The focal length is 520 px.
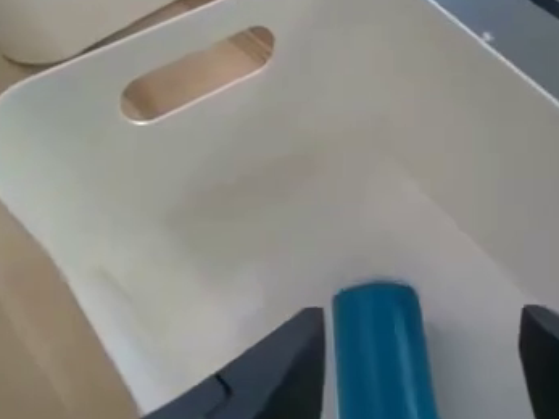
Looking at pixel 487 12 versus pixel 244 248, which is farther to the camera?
pixel 487 12

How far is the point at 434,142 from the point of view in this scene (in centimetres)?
20.3

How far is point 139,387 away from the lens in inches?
5.45

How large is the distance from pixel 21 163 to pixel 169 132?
0.052 meters

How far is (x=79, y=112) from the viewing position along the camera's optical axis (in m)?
0.174

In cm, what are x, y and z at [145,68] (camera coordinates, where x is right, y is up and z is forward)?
(-4.1, 4.4, 17.9)

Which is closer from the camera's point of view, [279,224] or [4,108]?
[4,108]

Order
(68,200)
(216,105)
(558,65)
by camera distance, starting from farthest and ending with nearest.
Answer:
(558,65) → (216,105) → (68,200)

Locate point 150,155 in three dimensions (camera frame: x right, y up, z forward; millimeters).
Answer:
(-45, 19, 201)

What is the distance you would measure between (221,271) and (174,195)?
0.116 ft

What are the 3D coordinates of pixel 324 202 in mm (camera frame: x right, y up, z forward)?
(20, 3, 228)

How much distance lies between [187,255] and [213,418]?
0.159 metres

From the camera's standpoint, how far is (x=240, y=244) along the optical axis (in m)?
0.221

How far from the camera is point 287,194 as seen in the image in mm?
231

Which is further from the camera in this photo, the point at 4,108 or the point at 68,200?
the point at 68,200

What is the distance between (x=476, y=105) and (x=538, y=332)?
4.16 inches

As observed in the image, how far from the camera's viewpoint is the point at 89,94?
17.3 cm

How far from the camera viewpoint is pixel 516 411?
0.569 ft

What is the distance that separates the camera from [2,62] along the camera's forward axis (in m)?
0.293

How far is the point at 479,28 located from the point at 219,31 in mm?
1613

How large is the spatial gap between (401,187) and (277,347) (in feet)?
0.506

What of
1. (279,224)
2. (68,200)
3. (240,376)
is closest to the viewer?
(240,376)

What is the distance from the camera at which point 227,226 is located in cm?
22.6
